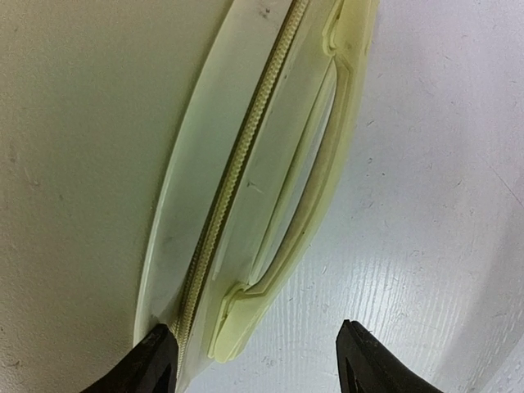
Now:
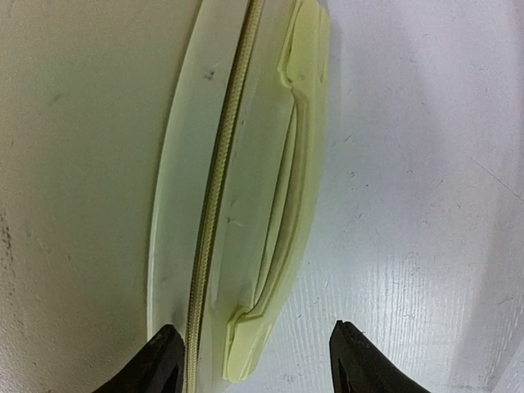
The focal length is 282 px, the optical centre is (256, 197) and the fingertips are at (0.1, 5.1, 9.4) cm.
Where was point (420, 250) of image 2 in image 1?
[426, 250]
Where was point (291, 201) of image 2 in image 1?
[317, 174]
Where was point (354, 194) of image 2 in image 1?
[368, 181]
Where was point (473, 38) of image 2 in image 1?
[510, 50]
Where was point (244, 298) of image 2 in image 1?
[243, 273]
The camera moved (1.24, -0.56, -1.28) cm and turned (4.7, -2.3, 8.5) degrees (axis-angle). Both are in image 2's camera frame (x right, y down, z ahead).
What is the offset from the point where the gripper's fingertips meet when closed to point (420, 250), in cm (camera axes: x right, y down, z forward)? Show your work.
In image 1: (426, 250)
Lens distortion: too large to triangulate
Depth by eye: about 16.7 cm
Right of the camera: about 11.1 cm
Down from the camera: about 3.6 cm
Offset = (right, down, depth) - fingertips = (11.1, 3.6, 16.7) - (0.1, 5.1, 9.4) = (11.0, -1.5, 7.3) cm
Would closing now pinch that exact spot? no
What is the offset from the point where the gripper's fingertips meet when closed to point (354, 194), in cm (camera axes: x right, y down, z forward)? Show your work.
In image 1: (368, 181)
Lens distortion: too large to triangulate
Depth by eye: about 18.8 cm
Right of the camera: about 6.8 cm
Down from the camera: about -0.2 cm
Offset = (right, down, depth) - fingertips = (6.8, -0.2, 18.8) - (0.1, 5.1, 9.4) = (6.7, -5.3, 9.4) cm
Would closing now pinch that exact spot? no
